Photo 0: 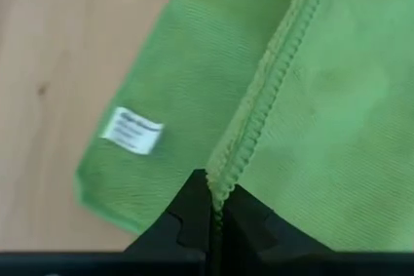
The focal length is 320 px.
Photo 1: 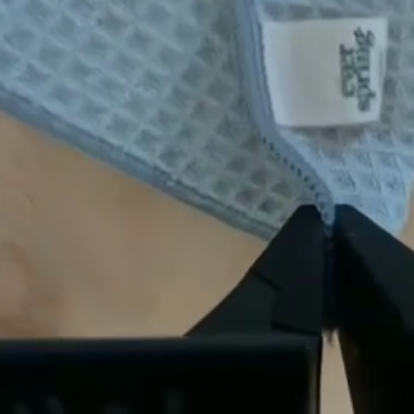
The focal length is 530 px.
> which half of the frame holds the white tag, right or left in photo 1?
right
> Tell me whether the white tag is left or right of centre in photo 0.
left
